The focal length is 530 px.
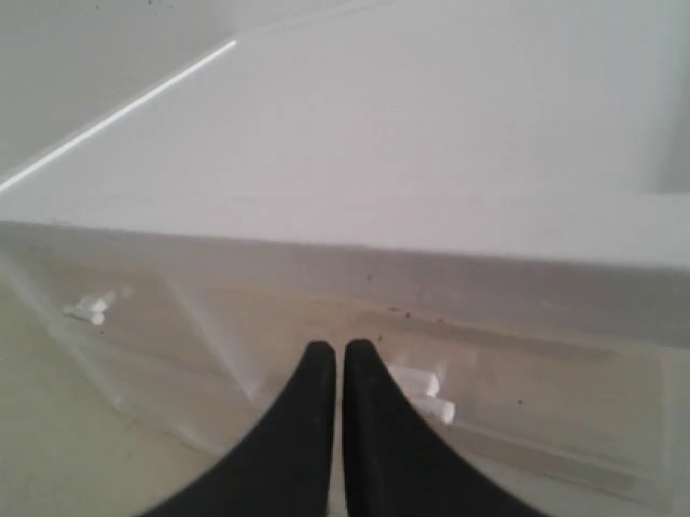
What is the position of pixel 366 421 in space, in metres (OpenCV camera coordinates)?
(0.004, 0.029, 0.083)

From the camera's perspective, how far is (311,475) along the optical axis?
0.221 ft

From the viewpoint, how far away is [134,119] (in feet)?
1.116

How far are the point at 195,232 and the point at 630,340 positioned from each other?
109 millimetres

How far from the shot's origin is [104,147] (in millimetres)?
303

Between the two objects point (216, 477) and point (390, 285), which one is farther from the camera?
point (390, 285)

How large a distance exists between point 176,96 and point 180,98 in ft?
0.043

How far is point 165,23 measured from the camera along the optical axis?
495 millimetres

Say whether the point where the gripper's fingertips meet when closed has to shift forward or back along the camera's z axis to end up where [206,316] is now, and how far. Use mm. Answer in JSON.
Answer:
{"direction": "forward", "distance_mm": 81}

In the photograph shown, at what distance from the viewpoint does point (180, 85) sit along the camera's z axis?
0.385 meters

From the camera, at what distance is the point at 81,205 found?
0.212 m

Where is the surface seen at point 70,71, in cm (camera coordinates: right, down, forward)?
(-29.8, -17.9, 58.6)

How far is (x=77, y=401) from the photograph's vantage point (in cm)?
46.7

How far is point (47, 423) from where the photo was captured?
1.487 ft

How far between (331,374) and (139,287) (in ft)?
0.537

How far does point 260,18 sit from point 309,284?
377 mm

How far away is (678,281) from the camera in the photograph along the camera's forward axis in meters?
0.079

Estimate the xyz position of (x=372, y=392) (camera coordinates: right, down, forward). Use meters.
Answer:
(0.005, 0.027, 0.092)

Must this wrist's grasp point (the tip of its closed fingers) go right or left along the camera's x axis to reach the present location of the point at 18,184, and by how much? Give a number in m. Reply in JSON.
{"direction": "left", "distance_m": 0.175}

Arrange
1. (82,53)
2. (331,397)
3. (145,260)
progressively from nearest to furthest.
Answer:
(331,397)
(145,260)
(82,53)

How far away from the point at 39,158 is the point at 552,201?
323mm

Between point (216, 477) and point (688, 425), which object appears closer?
point (216, 477)

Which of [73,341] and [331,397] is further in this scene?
[73,341]

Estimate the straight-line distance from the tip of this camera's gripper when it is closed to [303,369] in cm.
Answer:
2.2

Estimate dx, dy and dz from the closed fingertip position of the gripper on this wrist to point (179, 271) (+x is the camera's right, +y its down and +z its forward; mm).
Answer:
(-50, -21, 46)

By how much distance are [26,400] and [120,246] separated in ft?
1.350

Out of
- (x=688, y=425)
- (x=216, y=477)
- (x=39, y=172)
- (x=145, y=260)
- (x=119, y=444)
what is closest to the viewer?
(x=216, y=477)
